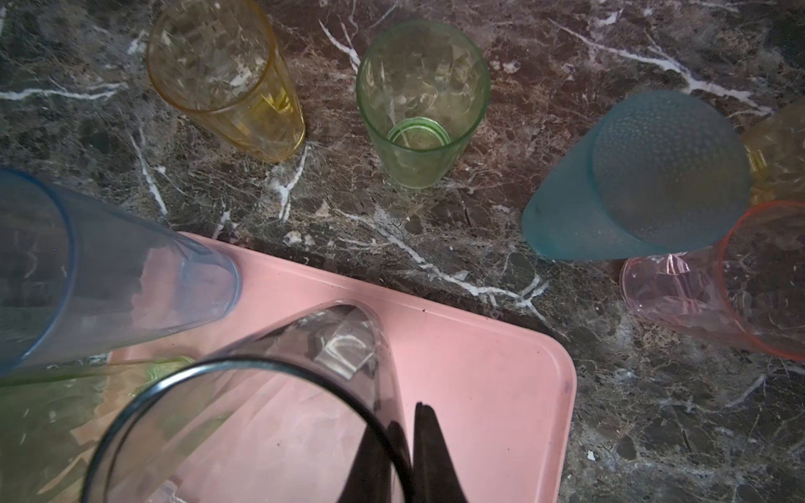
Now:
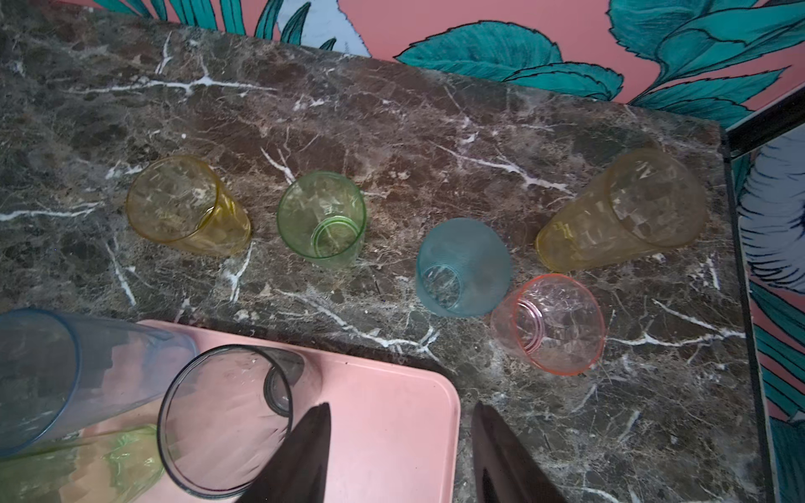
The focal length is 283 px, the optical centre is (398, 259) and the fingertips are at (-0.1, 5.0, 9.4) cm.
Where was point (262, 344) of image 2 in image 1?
[319, 276]
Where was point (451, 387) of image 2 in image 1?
[565, 356]
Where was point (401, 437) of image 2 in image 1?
[492, 410]
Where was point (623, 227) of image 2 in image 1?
out of view
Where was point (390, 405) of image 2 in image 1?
[477, 370]
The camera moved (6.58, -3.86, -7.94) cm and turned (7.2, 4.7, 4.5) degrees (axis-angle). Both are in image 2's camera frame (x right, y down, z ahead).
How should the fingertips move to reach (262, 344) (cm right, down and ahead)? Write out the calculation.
In image 1: (319, 276)
Lens distortion: small
With the camera's turn undone = (319, 276) rotated by (-7.2, -4.7, -4.5) degrees = (295, 321)
Shift in x = 295 − 262 = 33 px
Pixels from centre = 295 − 398 = -103 px
Depth = (focal length × move right − pixels from centre × move ahead) ÷ shift = (283 × 6.58 − (-103) × (-7.94)) ÷ 33 = (1862.14 − 817.82) ÷ 33 = 1044.32 ÷ 33 = 31.6 cm
Right of the camera ≈ -15.2 cm
Down from the camera ≈ 8.8 cm
Offset = (right, down, depth) − fingertips = (-15.2, 8.8, 31.6) − (-0.1, 5.0, 9.4) = (-15.1, 3.8, 22.2) cm
Between the fingers? no
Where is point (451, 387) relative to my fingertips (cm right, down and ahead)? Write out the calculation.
In image 1: (565, 356)
Lens distortion: small
With the camera's turn undone = (565, 356) rotated by (-7.2, -4.7, -4.5) degrees = (551, 379)
Shift in x = 551 − 451 = 100 px
Pixels from centre = 551 − 398 = 153 px
Depth = (focal length × move right − pixels from centre × move ahead) ÷ shift = (283 × 6.58 − 153 × (-7.94)) ÷ 100 = (1862.14 − (-1214.82)) ÷ 100 = 3076.96 ÷ 100 = 30.8 cm
Right of the camera ≈ 5.7 cm
Down from the camera ≈ 13.0 cm
Offset = (right, down, depth) − fingertips = (5.7, 13.0, 30.8) − (-0.1, 5.0, 9.4) = (5.8, 8.0, 21.4) cm
Between the fingers? no
